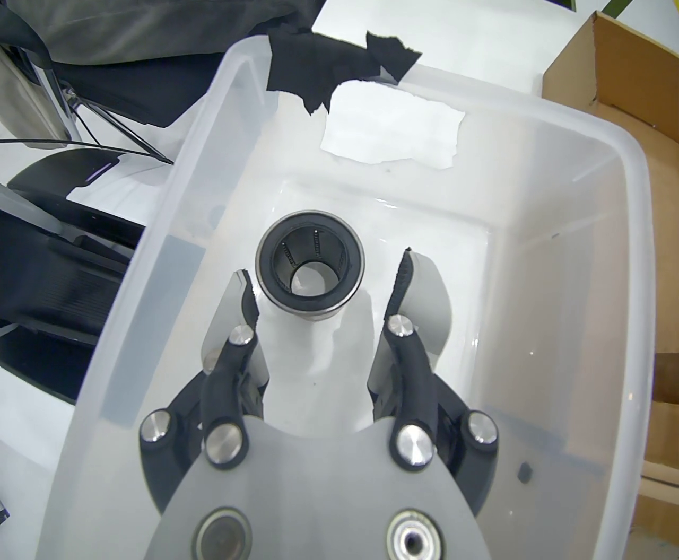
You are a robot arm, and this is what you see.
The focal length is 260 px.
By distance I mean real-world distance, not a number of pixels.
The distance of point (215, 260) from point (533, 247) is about 0.218 meters.
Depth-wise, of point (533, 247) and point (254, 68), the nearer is point (254, 68).
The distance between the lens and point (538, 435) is 0.114 meters.
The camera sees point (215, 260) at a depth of 0.190 meters.
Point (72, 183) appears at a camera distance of 0.457 meters.
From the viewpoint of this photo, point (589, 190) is 0.118 meters away.
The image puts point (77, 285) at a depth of 0.458 meters.
